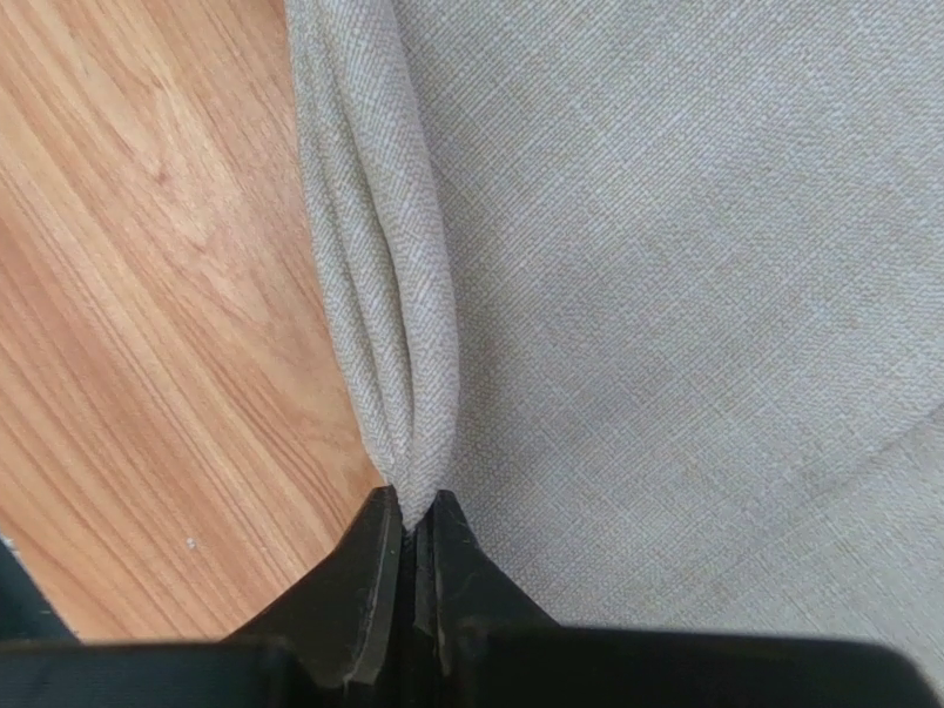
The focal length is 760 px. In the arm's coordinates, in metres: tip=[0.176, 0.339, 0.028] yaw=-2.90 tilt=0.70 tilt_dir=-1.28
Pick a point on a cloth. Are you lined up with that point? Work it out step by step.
Cloth: pixel (759, 265)
Going straight down, the gripper lands at: (407, 491)
Gap right in the picture ≈ 0.068 m
Gap up in the picture ≈ 0.046 m
Picture right, in the arm's axes = (cos(yaw), sin(yaw)) = (cos(-2.90), sin(-2.90)) = (-0.971, -0.239)
Picture up, in the arm's axes = (-sin(yaw), cos(yaw)) = (0.239, -0.971)
Move = gap right · picture right + gap up · picture up = 0.068 · (-0.971, -0.239) + 0.046 · (0.239, -0.971) = (-0.055, -0.061) m
Target = tip + move = (0.176, 0.339) + (-0.055, -0.061) = (0.121, 0.278) m
Length of the move = √((-0.055)² + (-0.061)²) = 0.082 m
Lined up (within 0.02 m)? 0.082 ≥ 0.02, so no
